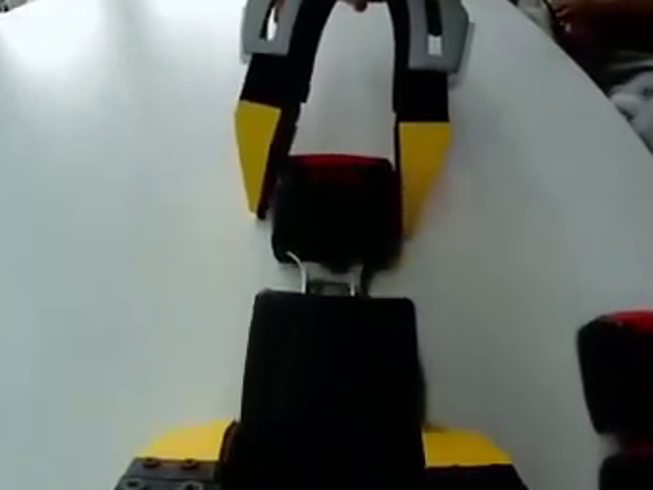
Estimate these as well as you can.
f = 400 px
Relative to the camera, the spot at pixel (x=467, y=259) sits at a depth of 16.8 cm.
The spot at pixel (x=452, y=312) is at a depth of 15.3 cm.
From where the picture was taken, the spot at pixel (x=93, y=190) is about 19.3 cm away.
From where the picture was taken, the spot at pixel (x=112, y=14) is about 36.4 cm away.
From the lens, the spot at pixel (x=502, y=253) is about 17.0 cm away.
